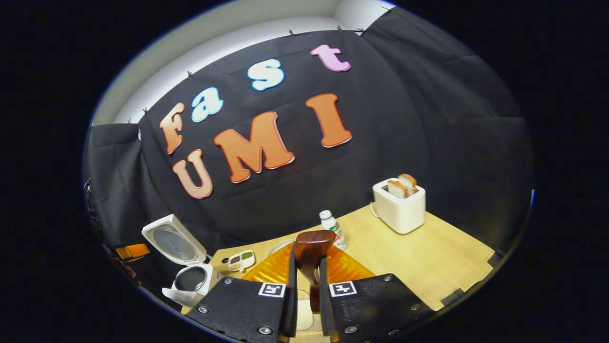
How far is the spot at pixel column 340, row 261 from the wooden spoon near column 311, row 252?
a) 4.2 cm
b) 2.4 cm
Answer: b)
is the spot at pixel column 273, row 70 further away than 100 cm from cam
a) No
b) Yes
Answer: a)
Find which of the wooden spoon near column 311, row 252 and the spot at pixel column 378, row 170 lies farther from the camera.
a) the spot at pixel column 378, row 170
b) the wooden spoon near column 311, row 252
Answer: a)
What's the distance to the spot at pixel column 256, row 231 from the camera position?
a) 44.1 cm
b) 159.4 cm
c) 83.8 cm
Answer: c)
Camera-to-spot at pixel column 340, row 261 range?
a) 15.8 cm
b) 9.8 cm
c) 6.1 cm
d) 3.8 cm
Answer: b)
How far away does the spot at pixel column 391, row 109 sit from the point where this was shot?
a) 70.5 cm
b) 38.8 cm
c) 21.3 cm
Answer: a)
how far away is the spot at pixel column 354, row 138 from the camera in this shot
a) 122.7 cm
b) 74.2 cm
c) 335.7 cm
d) 202.9 cm
Answer: b)
